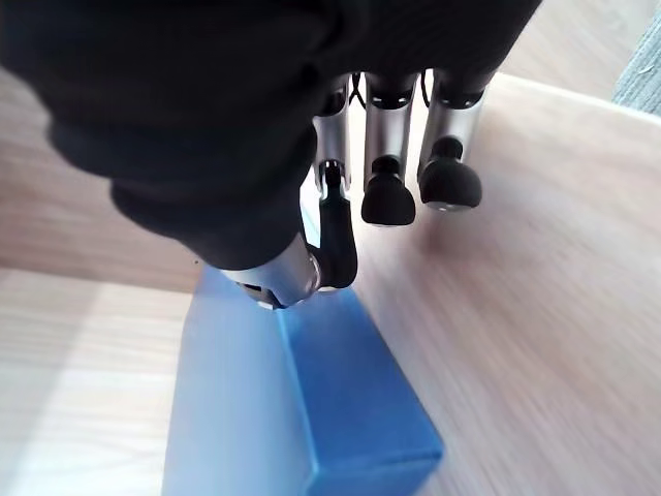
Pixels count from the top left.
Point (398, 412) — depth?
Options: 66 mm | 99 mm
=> 99 mm
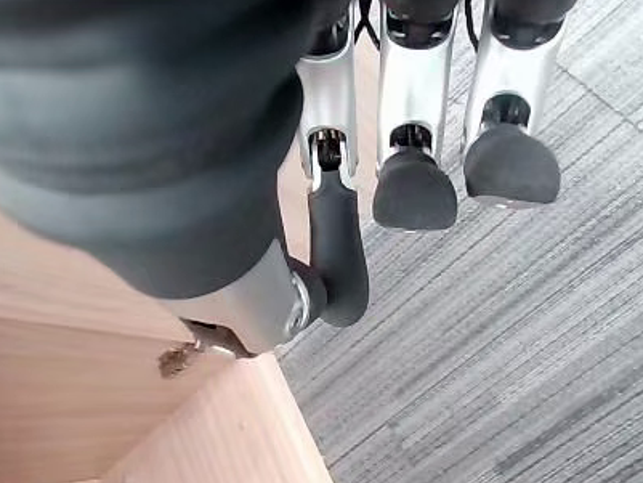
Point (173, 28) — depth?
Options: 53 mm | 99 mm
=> 53 mm
